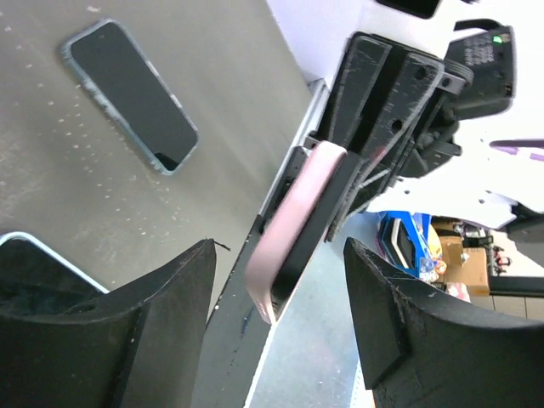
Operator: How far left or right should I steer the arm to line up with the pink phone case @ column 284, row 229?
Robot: 0.002 metres to the right.
